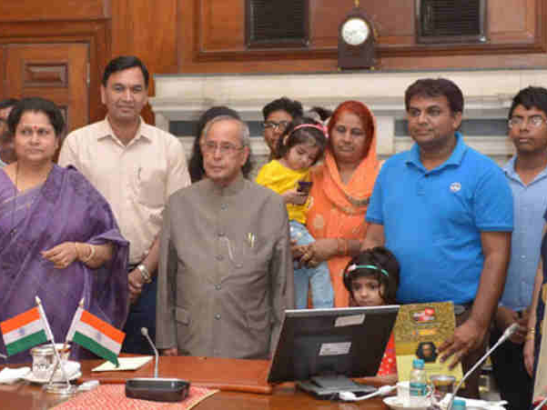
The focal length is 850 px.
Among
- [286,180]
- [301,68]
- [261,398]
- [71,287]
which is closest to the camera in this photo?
[261,398]

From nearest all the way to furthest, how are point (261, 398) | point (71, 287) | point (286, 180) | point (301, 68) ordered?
point (261, 398) < point (71, 287) < point (286, 180) < point (301, 68)

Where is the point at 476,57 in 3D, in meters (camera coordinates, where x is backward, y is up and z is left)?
(-5.08, 0.87, -1.20)

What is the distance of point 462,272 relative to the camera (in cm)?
287

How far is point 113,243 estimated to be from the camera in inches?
120

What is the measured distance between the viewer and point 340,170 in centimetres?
338

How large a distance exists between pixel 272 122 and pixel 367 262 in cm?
133

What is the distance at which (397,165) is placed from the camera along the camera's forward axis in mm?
3071

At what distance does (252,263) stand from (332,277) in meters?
0.47

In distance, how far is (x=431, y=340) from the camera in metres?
2.61

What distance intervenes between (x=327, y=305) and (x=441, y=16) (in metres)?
2.51

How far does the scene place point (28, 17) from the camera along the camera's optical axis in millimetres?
5579

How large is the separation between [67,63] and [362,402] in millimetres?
4000

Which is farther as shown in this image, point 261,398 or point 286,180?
point 286,180

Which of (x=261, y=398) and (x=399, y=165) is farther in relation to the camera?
(x=399, y=165)

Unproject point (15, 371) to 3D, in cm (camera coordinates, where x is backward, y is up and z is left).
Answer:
(-239, -47, 73)

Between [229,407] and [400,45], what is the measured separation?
348 centimetres

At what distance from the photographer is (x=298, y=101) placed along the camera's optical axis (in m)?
4.71

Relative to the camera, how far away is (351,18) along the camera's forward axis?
4973 millimetres

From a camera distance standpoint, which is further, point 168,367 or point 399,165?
point 399,165

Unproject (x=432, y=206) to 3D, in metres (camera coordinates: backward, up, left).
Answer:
(-2.90, -0.01, -0.54)

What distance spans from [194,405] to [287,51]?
346cm

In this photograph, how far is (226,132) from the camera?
9.65ft
